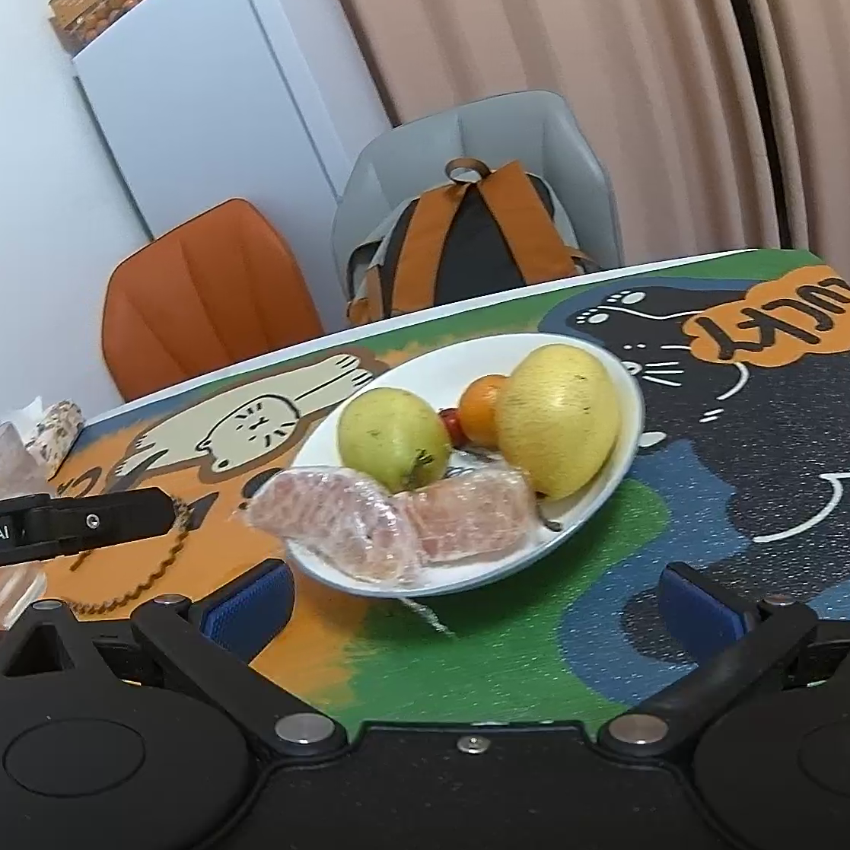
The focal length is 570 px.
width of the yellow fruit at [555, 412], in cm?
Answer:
That'd be about 6.6 centimetres.
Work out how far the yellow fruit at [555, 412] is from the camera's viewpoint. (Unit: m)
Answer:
The camera is 0.259 metres from the yellow fruit at [555, 412].
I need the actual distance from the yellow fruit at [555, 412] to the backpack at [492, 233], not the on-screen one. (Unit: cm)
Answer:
About 55.2 centimetres apart.
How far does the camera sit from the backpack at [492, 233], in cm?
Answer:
The backpack at [492, 233] sits about 74.7 centimetres away.
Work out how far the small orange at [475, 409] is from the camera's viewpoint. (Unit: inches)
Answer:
It's about 12.4 inches away.
